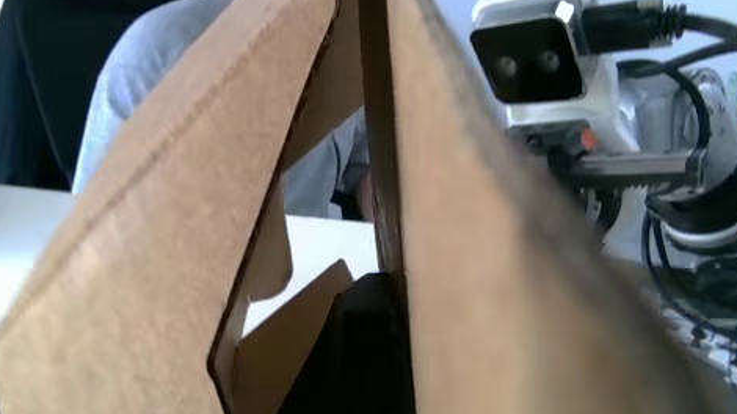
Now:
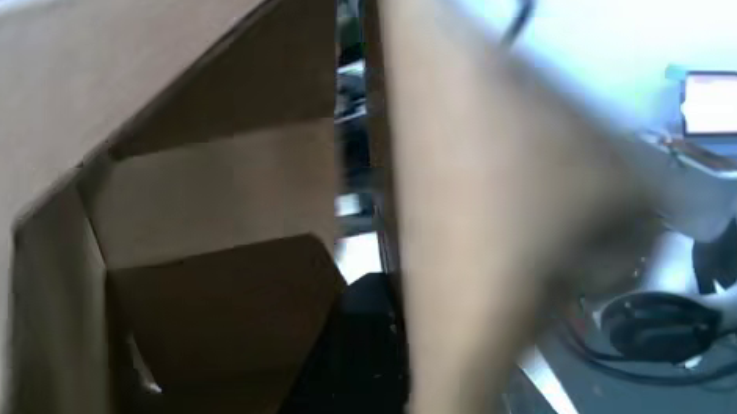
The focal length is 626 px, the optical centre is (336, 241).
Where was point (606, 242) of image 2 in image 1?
on the gripper
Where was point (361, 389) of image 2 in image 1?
on the gripper
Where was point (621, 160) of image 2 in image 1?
on the gripper
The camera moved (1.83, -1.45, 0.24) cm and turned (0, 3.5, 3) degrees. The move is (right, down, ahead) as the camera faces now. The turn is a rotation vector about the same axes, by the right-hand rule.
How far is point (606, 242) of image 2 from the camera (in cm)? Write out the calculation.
Match in image 1: it moves with the camera, so can't triangulate
Depth by eye ≈ 6.0 cm
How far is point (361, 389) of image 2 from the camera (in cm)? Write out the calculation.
Match in image 1: it moves with the camera, so can't triangulate
Depth by eye ≈ 7.0 cm
